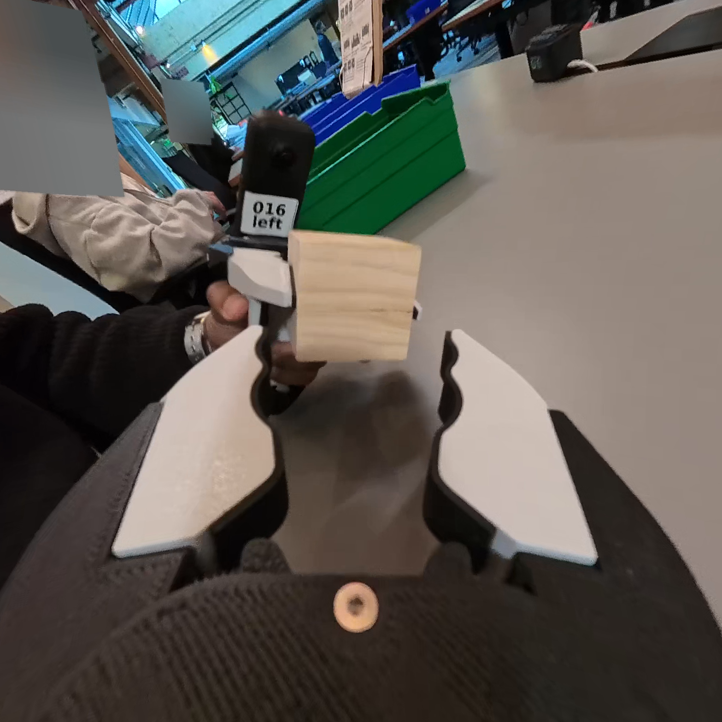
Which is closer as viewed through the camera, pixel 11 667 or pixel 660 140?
pixel 11 667

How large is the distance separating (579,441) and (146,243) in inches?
42.07

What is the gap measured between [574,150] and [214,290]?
0.386 meters

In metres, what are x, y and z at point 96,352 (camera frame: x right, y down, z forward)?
(-0.244, -0.009, 0.340)

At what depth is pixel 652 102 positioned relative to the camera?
363 mm

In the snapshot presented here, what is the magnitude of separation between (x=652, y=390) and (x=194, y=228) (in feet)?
3.540

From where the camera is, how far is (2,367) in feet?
1.024

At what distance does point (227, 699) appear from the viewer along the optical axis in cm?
4.3

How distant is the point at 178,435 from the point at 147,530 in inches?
0.88

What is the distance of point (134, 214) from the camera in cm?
96.5

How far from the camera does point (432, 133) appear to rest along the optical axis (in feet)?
1.443

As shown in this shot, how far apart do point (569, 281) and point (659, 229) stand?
0.212 feet

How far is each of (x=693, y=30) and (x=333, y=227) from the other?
18.91 inches

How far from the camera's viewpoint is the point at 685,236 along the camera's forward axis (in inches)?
9.14

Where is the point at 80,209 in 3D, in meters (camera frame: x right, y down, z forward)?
(-0.666, -0.364, 0.866)

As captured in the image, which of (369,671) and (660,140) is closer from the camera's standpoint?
(369,671)

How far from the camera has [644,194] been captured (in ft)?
0.907

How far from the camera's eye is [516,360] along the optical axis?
0.764 ft

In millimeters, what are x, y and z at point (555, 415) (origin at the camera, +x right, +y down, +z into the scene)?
(47, 13, 91)

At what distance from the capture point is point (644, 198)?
275 mm
